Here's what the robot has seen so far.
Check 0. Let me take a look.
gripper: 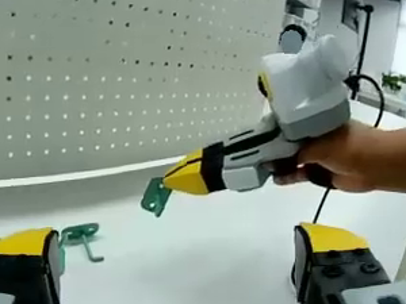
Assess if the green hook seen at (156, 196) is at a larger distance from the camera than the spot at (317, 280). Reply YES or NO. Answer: YES
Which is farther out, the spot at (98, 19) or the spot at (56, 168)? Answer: The spot at (56, 168)
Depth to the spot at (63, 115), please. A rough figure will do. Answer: Approximately 0.34 m
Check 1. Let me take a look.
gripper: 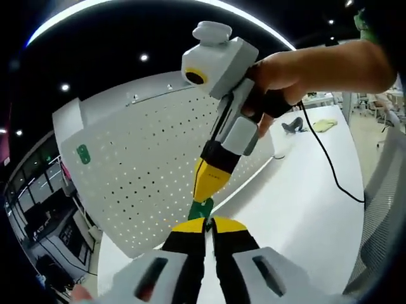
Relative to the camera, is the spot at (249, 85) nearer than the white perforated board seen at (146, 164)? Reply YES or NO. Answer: YES
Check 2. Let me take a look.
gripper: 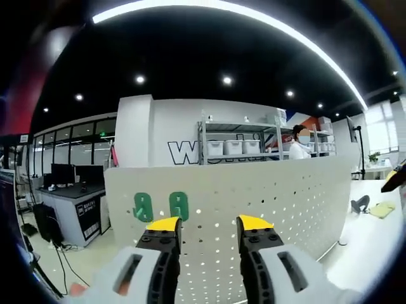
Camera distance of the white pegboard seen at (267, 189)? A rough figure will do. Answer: Approximately 0.20 m
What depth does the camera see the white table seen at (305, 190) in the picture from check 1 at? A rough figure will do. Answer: Approximately 0.30 m
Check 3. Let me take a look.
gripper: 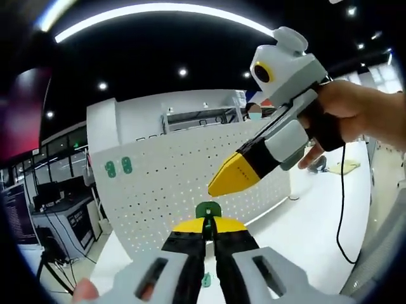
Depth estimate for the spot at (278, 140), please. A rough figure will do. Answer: Approximately 0.08 m
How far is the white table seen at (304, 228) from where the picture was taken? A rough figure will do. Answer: Approximately 0.29 m
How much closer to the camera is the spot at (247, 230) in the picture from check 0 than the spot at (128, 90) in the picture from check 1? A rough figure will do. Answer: 1.89 m
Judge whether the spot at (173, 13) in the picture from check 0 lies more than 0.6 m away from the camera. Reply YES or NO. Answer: NO
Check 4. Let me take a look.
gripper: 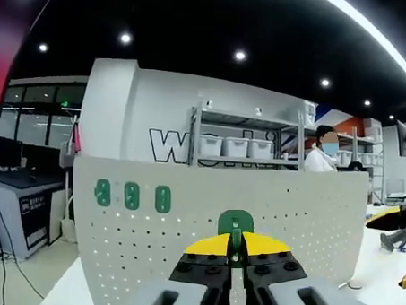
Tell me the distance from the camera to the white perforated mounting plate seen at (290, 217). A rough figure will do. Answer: Approximately 0.33 m
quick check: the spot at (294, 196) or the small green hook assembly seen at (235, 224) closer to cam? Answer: The small green hook assembly seen at (235, 224)
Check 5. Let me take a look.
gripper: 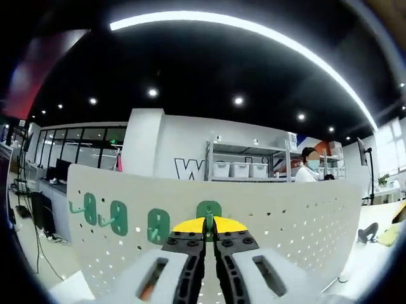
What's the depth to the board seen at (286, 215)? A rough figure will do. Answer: Approximately 0.14 m
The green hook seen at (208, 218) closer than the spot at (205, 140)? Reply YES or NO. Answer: YES
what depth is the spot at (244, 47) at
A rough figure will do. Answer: Approximately 1.46 m
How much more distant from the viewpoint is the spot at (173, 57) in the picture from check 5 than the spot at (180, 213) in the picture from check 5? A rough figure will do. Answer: Approximately 1.53 m
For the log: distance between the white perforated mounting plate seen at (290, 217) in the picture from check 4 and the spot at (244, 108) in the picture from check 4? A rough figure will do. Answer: Approximately 2.83 m
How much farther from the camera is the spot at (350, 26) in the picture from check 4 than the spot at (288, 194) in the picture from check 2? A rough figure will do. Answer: 1.29 m
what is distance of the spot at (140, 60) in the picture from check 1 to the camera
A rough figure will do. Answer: Approximately 1.98 m
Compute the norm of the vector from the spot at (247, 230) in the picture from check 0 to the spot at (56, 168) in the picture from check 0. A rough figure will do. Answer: Approximately 0.28 m
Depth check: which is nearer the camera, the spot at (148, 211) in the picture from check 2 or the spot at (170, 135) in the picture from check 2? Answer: The spot at (148, 211) in the picture from check 2
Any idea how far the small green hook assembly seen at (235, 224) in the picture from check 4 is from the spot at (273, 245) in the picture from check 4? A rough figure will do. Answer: Approximately 0.04 m
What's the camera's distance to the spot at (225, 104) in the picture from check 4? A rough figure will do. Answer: Approximately 2.93 m
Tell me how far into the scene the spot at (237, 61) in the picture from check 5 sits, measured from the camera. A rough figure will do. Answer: Approximately 1.71 m
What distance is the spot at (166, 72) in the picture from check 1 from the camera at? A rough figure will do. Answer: Approximately 2.72 m
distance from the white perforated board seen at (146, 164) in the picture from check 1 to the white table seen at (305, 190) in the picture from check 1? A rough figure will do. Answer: Approximately 0.43 m
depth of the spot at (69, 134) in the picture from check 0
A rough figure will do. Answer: Approximately 0.36 m
